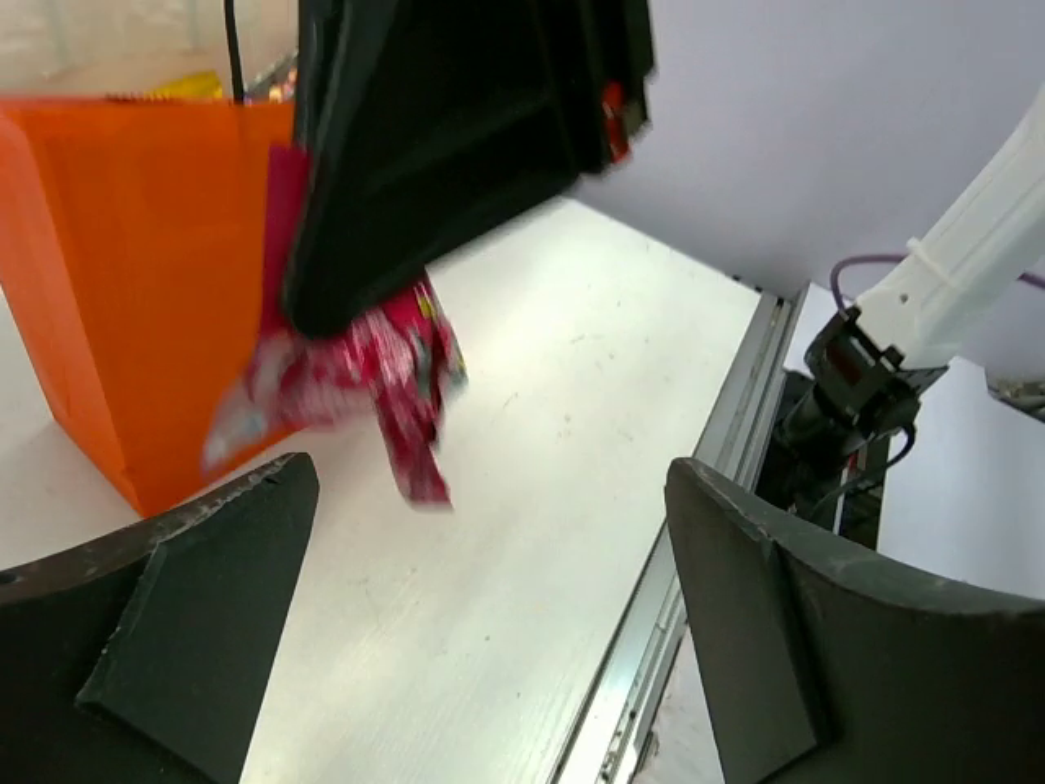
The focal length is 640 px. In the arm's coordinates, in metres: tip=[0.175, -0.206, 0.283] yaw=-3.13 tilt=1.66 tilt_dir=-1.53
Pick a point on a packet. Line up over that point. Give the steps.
Packet: pixel (356, 373)
Where the gripper would land: (382, 778)
Gap right in the image ≈ -0.034 m
Gap up in the image ≈ 0.017 m
Image right, in the arm's axes = (cos(yaw), sin(yaw)) = (cos(-3.13), sin(-3.13)) = (-1.000, -0.012)
Image up, in the arm's axes = (-sin(yaw), cos(yaw)) = (0.012, -1.000)
Move = gap right × image right + gap up × image up = -0.034 × (-1.000, -0.012) + 0.017 × (0.012, -1.000) = (0.034, -0.017) m
Target = tip + move = (0.175, -0.206) + (0.034, -0.017) = (0.209, -0.223) m
Length of the move = √(0.034² + (-0.017)²) = 0.038 m
Lined up to begin with (within 0.02 m)? 0.038 ≥ 0.02, so no
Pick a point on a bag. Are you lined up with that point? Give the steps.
Bag: pixel (131, 278)
Where the gripper would land: (382, 778)
Gap right in the image ≈ -0.148 m
Gap up in the image ≈ 0.138 m
Image right, in the arm's axes = (cos(yaw), sin(yaw)) = (cos(-3.13), sin(-3.13)) = (-1.000, -0.012)
Image up, in the arm's axes = (-sin(yaw), cos(yaw)) = (0.012, -1.000)
Move = gap right × image right + gap up × image up = -0.148 × (-1.000, -0.012) + 0.138 × (0.012, -1.000) = (0.150, -0.136) m
Target = tip + move = (0.175, -0.206) + (0.150, -0.136) = (0.325, -0.342) m
Length of the move = √(0.150² + (-0.136)²) = 0.202 m
Lined up (within 0.02 m)? 0.202 ≥ 0.02, so no
